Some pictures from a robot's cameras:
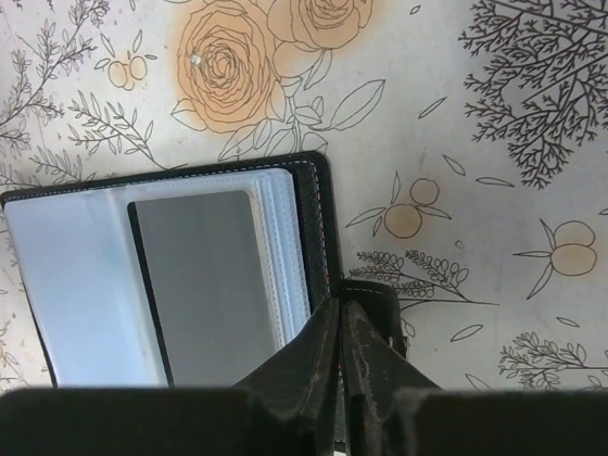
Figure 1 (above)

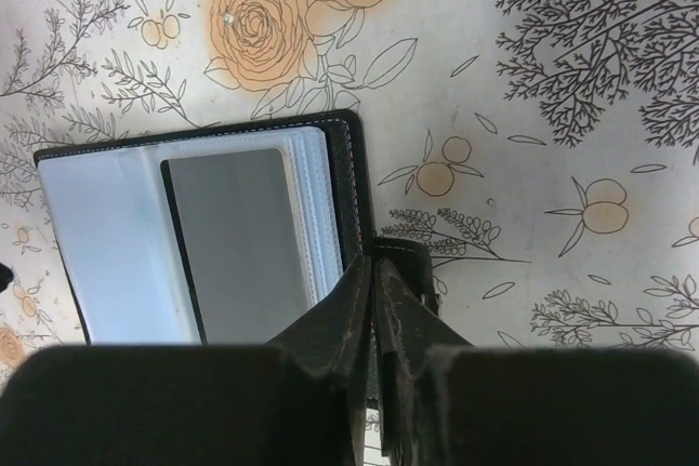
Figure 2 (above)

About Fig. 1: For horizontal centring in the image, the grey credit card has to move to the right.
